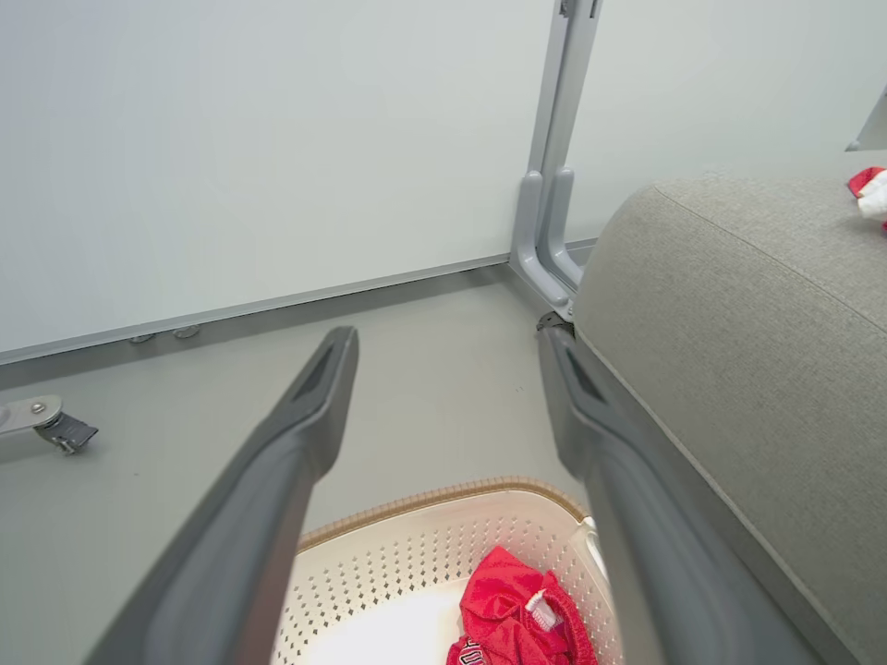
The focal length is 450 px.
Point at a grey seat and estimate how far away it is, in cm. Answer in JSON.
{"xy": [816, 349], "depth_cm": 34.8}
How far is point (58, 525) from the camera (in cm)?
49.3
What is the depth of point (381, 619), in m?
0.432
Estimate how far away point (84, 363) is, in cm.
68.3
